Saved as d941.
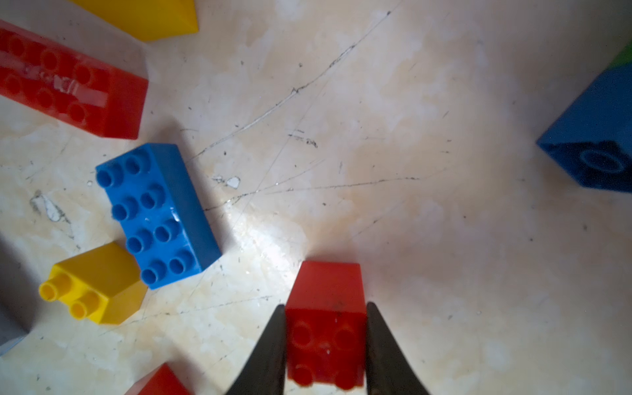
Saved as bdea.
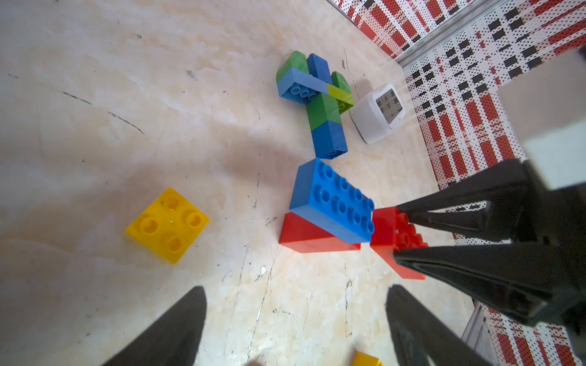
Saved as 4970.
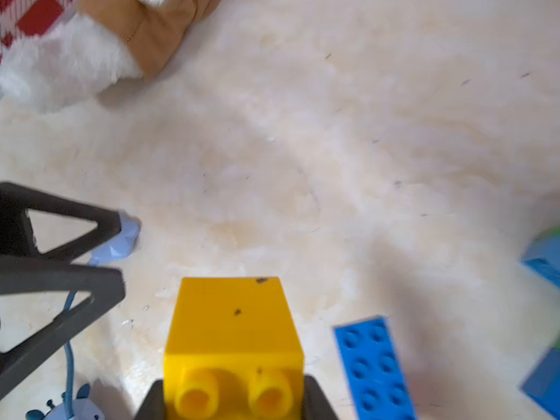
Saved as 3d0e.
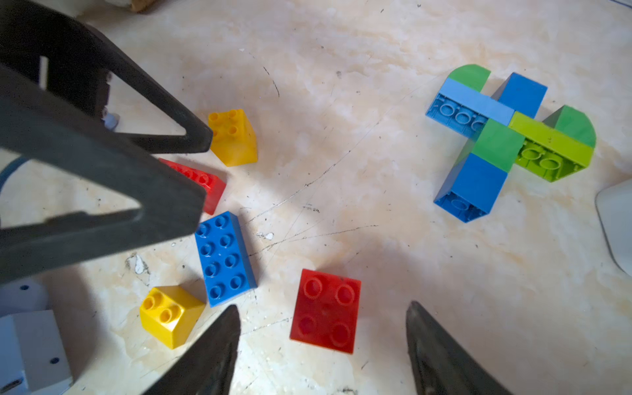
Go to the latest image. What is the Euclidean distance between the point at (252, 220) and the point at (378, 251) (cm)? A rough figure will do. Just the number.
12
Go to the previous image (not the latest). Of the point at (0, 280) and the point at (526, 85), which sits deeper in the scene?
point at (526, 85)
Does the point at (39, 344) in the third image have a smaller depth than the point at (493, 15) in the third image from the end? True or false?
True.
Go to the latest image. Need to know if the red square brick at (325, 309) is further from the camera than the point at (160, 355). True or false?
False.
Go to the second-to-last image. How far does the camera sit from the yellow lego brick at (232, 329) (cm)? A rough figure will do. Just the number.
9
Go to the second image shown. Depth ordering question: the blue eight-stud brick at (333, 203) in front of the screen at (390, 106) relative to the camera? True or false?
True.
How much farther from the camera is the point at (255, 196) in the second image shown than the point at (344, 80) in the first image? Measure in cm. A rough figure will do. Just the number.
10
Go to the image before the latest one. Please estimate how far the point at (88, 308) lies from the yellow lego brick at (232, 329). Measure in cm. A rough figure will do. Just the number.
10
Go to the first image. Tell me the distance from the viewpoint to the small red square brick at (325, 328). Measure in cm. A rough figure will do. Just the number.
8
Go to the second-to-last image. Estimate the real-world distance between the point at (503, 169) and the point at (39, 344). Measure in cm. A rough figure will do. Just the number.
36
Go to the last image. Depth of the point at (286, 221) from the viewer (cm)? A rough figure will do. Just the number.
20
